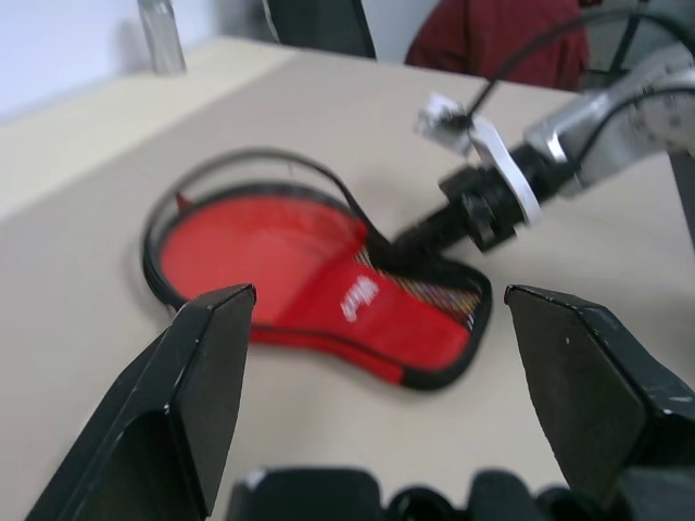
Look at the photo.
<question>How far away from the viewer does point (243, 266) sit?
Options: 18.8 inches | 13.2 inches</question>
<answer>13.2 inches</answer>
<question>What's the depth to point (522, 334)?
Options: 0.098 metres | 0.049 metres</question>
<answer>0.098 metres</answer>
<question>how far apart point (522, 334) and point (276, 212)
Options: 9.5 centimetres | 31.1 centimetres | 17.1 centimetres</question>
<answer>31.1 centimetres</answer>
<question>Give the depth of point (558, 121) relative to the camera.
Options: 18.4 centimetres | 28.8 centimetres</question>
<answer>28.8 centimetres</answer>
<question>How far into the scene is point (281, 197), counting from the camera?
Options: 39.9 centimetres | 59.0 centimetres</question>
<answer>39.9 centimetres</answer>
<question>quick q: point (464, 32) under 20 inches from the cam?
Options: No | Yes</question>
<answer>No</answer>
